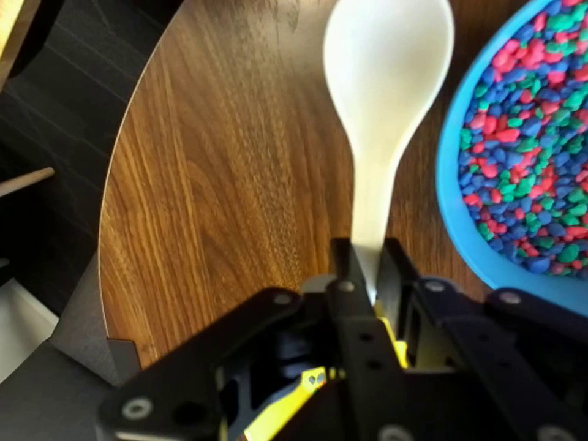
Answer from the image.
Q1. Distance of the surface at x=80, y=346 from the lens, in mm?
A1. about 1428 mm

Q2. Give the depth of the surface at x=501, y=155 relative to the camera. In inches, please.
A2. about 9 in

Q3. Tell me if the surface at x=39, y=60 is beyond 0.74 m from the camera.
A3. yep

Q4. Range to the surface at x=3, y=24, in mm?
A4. about 536 mm

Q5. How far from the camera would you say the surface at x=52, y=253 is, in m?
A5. about 1.78 m

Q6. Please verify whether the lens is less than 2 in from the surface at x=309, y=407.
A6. nope

